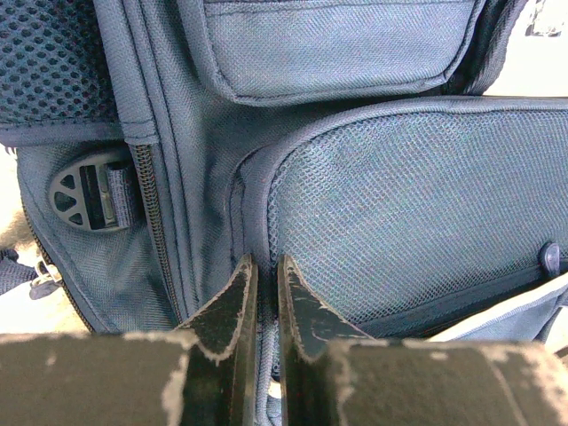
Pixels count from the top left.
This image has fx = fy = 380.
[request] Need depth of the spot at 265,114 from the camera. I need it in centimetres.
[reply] 14.2 centimetres
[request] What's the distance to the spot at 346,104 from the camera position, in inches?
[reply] 6.0 inches
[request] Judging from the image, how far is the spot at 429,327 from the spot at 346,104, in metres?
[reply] 0.125 metres
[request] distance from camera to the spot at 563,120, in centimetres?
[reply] 19.8 centimetres
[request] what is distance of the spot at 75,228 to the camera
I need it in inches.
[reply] 5.6 inches
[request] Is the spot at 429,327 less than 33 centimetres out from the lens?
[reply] yep
